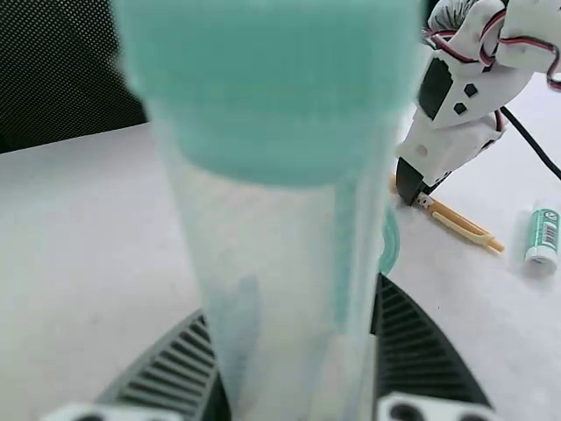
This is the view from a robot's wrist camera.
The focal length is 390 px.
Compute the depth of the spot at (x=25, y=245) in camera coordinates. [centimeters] 33.1
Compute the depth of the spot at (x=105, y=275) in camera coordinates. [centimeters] 30.4
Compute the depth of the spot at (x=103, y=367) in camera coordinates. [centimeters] 25.0
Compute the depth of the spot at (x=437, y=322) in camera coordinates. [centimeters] 26.0
